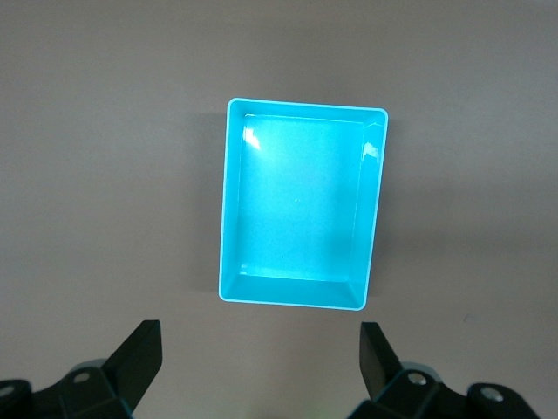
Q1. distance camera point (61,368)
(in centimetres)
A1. Close to 67.8 cm.

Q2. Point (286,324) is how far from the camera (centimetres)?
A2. Around 66.4 cm.

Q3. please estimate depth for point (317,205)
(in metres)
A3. I'd estimate 0.628 m.

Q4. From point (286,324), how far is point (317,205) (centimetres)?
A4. Around 24.2 cm, point to point.

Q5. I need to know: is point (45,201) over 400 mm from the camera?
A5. yes

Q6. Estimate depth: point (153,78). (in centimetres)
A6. Its depth is about 59.2 cm.

